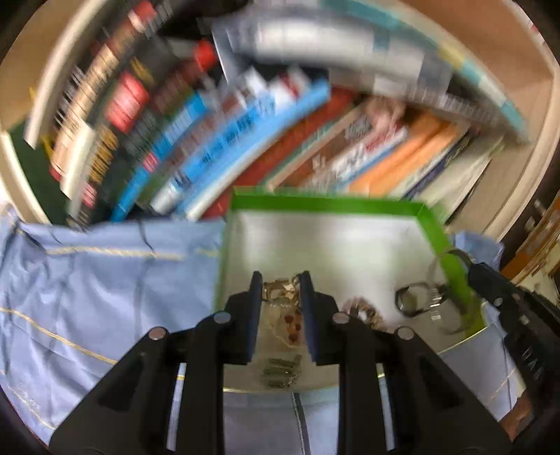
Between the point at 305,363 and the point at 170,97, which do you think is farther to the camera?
the point at 305,363

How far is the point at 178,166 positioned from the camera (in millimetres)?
229

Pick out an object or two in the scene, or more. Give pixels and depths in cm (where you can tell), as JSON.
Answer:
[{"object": "gold trinket", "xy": [278, 290]}, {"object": "green box", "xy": [434, 228], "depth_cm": 24.8}]

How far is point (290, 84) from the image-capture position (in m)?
0.171

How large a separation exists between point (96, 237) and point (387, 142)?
38.4cm

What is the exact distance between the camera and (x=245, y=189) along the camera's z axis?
24.7cm

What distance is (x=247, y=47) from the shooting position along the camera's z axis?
0.123 metres

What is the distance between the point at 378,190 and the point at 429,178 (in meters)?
0.090

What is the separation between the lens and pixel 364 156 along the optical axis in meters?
0.220

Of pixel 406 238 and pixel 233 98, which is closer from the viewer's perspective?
pixel 233 98

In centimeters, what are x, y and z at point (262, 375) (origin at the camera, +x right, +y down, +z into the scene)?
(-1.7, 14.3, 16.5)

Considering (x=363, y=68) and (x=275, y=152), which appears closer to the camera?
(x=363, y=68)

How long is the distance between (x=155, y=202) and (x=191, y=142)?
11.1cm

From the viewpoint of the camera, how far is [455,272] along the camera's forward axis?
0.653ft

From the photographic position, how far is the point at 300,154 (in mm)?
224

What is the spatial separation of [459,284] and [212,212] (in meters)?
0.333

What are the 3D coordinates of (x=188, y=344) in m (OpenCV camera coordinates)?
(-0.033, 0.043, 0.063)

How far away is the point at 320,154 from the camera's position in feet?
0.728
